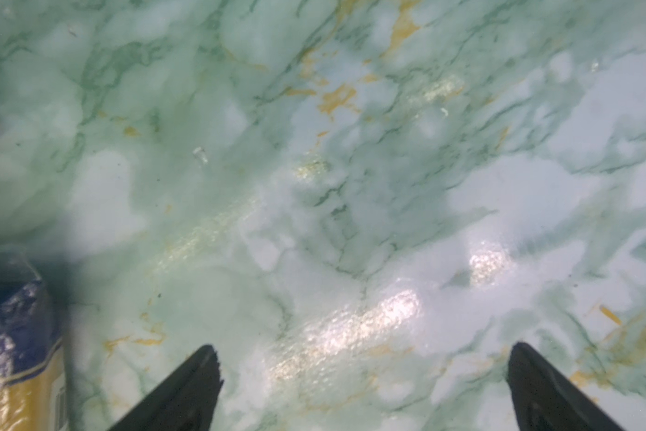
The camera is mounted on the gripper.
Which way, and how far, should the hand shift sideways to be centered on the white printed label near (58, 416)? Tell me briefly.
=> That's 11.9 cm left.
Along the viewing direction, how far away is the white printed label near (58, 416)? Tell me briefly.
=> Somewhere near 12.3 cm.
To have my jaws aim straight at the white printed label near (58, 416), which way in my camera view: up or down? Tell me briefly.
=> In the picture, down.
